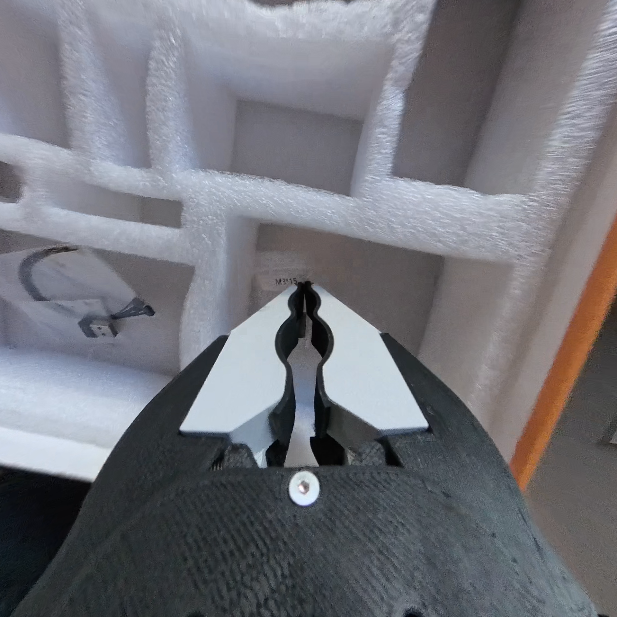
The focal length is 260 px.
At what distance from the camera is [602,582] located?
25.0cm

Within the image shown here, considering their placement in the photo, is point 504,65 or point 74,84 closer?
point 74,84

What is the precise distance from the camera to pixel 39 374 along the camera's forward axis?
16.1 centimetres

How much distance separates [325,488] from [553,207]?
125mm

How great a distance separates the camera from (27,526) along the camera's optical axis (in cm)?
27.4

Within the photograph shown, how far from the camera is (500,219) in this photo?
100mm

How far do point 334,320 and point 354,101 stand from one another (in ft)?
0.330

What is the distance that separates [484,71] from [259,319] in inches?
7.14

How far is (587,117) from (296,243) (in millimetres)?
132

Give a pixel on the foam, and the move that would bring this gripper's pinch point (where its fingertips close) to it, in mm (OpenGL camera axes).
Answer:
(333,200), offset (12, 30, 50)

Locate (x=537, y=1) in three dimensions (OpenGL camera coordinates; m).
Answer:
(0.103, 0.137, -0.116)

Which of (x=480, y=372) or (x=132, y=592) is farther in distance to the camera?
(x=480, y=372)

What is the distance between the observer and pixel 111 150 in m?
0.106

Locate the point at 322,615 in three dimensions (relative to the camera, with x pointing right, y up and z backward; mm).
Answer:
(2, -44, -37)

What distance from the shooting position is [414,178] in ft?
0.520

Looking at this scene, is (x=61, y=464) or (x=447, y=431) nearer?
(x=447, y=431)

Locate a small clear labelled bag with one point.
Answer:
(280, 280)

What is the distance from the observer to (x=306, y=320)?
16.1 centimetres

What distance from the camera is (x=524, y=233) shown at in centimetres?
10.1
